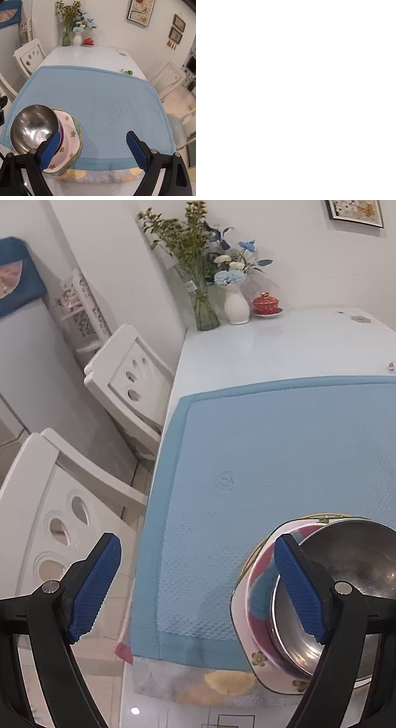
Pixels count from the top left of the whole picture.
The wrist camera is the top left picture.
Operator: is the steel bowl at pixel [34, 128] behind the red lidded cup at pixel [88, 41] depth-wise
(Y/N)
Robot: N
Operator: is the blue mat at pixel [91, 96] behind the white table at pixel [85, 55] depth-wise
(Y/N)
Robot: N
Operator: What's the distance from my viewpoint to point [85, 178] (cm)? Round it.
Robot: 17 cm
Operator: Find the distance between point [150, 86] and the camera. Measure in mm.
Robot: 506 mm
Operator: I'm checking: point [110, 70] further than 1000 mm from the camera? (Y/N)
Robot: N
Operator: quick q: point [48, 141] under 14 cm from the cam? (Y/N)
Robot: Y
